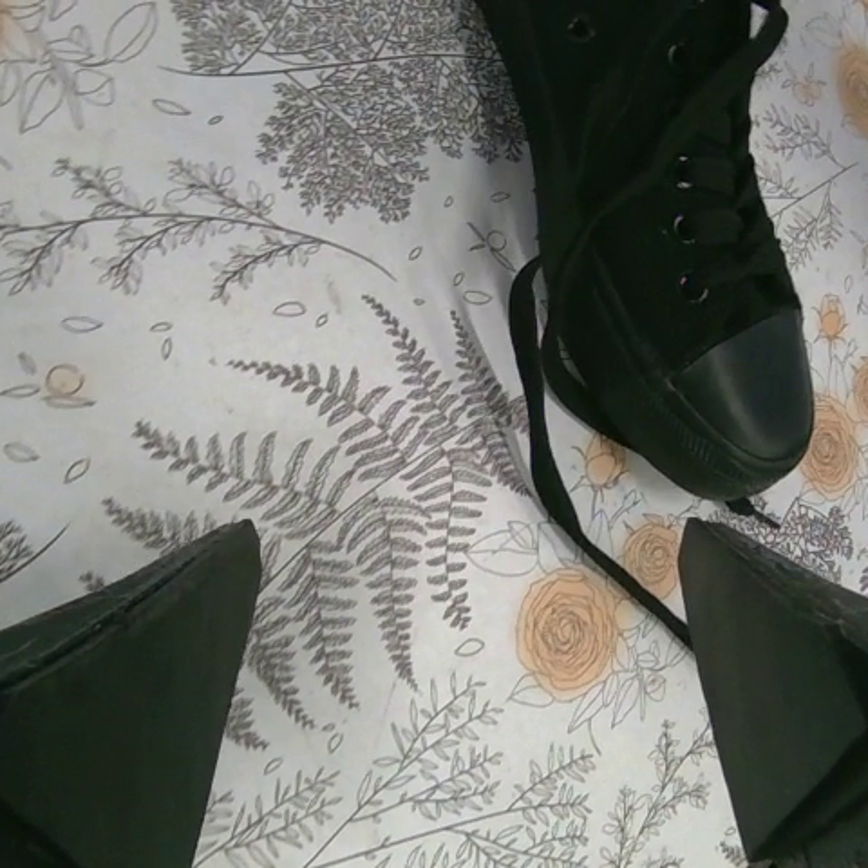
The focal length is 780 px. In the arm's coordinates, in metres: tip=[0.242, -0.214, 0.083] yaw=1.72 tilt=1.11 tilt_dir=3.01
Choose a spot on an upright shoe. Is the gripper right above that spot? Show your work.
Upright shoe: pixel (669, 217)
Where the gripper would land: (339, 547)
Offset right in the picture ≈ 0.077 m
Offset up in the picture ≈ 0.094 m
Picture right, in the arm's axes = (cos(yaw), sin(yaw)) = (cos(1.72), sin(1.72)) = (-0.149, 0.989)
Picture up, in the arm's axes = (-sin(yaw), cos(yaw)) = (-0.989, -0.149)
Move = offset right × picture right + offset up × picture up = 0.077 × (-0.149, 0.989) + 0.094 × (-0.989, -0.149) = (-0.104, 0.062) m
New position = tip + move = (0.242, -0.214) + (-0.104, 0.062) = (0.138, -0.152) m
Length of the move = √((-0.104)² + 0.062²) = 0.121 m
Lined up (within 0.02 m)? 0.121 ≥ 0.02, so no
